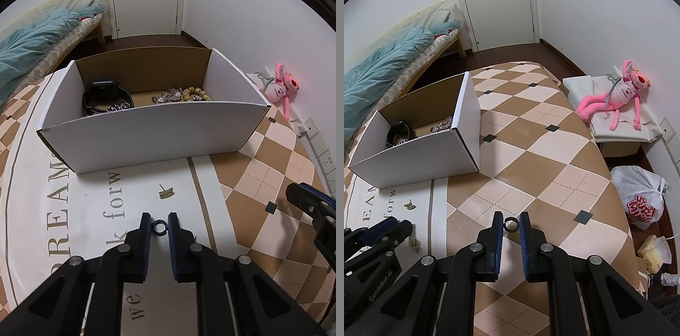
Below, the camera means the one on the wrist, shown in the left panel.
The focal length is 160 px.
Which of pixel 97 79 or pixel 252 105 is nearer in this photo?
pixel 252 105

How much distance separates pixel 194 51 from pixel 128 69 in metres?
0.084

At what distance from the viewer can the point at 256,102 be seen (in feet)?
0.385

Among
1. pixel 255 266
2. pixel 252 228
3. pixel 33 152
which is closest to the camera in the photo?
pixel 255 266

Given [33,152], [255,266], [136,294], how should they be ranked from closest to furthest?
1. [255,266]
2. [136,294]
3. [33,152]

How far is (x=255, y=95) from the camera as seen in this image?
0.116 metres

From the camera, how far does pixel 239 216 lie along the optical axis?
132 millimetres

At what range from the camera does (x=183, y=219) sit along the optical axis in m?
0.128

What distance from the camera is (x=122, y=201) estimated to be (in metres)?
0.131

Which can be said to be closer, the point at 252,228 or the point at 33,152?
the point at 252,228

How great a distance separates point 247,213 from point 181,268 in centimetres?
9.6

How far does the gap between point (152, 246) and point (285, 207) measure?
0.483 ft

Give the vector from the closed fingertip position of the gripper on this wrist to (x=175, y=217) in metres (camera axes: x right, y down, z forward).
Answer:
(0.014, -0.004, -0.015)

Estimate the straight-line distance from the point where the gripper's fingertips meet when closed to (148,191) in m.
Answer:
0.024

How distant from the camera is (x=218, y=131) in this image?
12.6cm

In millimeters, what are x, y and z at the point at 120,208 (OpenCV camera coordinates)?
(-40, 34, 128)

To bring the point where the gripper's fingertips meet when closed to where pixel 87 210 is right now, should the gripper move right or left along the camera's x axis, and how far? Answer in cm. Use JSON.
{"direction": "left", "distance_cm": 6.2}

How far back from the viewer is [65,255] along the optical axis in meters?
0.102

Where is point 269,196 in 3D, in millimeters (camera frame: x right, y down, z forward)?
(109, 29, 143)

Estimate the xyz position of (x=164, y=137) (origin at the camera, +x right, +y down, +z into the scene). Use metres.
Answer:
(-0.003, -0.023, 0.119)

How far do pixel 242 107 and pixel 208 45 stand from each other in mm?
1618

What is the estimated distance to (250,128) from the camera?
0.128 meters

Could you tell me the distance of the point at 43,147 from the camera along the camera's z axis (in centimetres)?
15.2

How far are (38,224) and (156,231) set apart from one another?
0.392 ft

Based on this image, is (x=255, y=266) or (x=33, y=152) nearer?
(x=255, y=266)

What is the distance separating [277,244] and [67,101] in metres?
0.251

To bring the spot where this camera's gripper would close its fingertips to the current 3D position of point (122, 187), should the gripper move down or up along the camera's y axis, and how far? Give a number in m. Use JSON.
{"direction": "up", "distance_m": 0.023}
